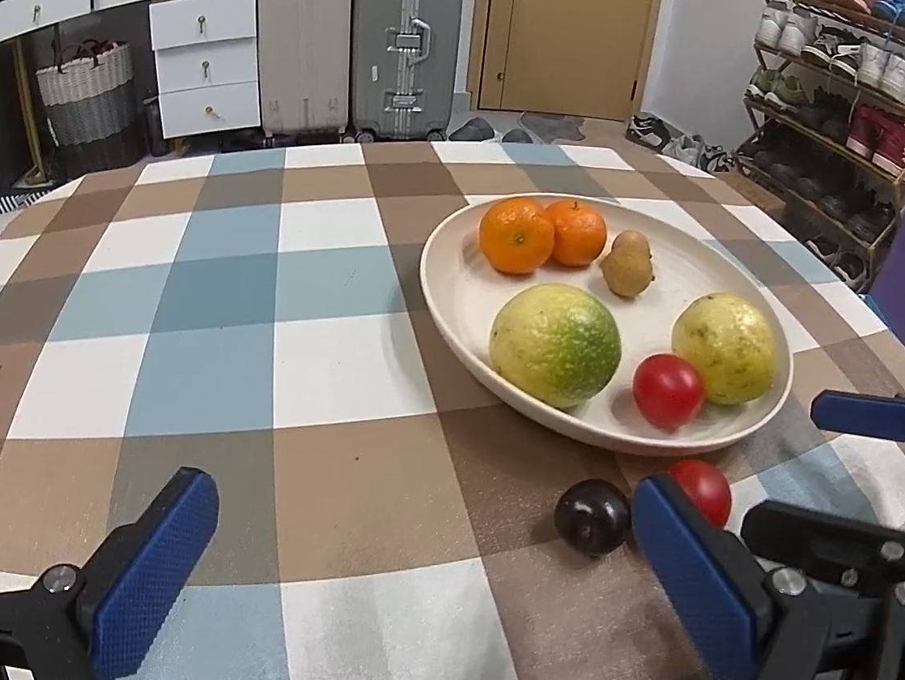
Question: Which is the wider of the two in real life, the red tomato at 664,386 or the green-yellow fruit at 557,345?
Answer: The green-yellow fruit.

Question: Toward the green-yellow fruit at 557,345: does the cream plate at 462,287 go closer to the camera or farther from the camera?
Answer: Closer.

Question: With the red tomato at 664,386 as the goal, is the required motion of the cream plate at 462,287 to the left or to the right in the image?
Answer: Right.

